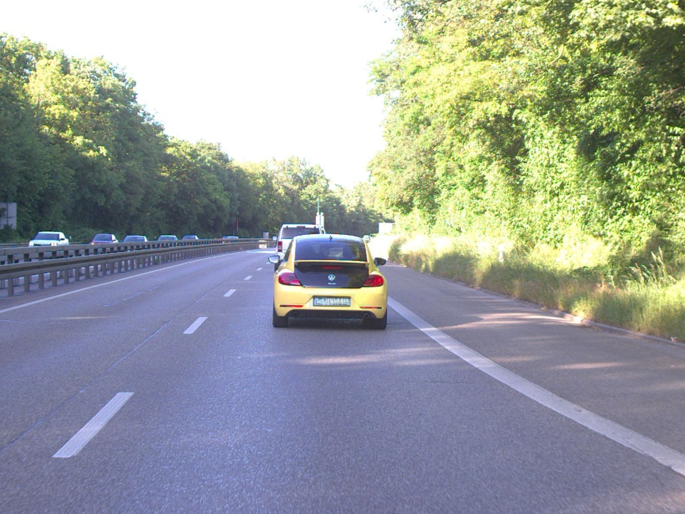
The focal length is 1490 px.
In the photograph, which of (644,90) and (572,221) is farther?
(572,221)

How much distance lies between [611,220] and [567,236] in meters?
7.62

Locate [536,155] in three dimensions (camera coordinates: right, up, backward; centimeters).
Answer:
(670, 349, -5162)

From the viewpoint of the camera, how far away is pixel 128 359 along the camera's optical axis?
17.0m

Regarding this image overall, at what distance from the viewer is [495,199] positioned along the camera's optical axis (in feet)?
214

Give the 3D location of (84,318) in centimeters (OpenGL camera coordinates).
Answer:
(-404, -97, -2332)

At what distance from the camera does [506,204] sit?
6396 cm

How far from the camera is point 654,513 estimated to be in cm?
825

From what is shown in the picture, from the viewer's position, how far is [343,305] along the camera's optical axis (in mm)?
21761

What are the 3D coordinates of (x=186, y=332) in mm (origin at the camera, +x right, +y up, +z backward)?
(-2226, -1077, -21235)

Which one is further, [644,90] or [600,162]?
[600,162]

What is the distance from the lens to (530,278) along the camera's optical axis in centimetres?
3542

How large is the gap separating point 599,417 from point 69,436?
4.46m

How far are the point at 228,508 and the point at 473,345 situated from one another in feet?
39.4

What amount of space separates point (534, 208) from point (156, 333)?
112 ft

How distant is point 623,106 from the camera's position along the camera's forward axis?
3461 centimetres

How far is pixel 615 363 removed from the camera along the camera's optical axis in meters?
17.8

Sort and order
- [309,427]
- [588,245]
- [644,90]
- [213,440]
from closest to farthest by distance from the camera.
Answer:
[213,440] < [309,427] < [644,90] < [588,245]

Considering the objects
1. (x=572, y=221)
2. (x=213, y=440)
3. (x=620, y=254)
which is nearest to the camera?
(x=213, y=440)

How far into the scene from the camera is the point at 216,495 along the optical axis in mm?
8588

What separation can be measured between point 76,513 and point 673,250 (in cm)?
2902

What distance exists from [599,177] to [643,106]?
22.4ft

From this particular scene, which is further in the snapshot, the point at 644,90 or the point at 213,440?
the point at 644,90
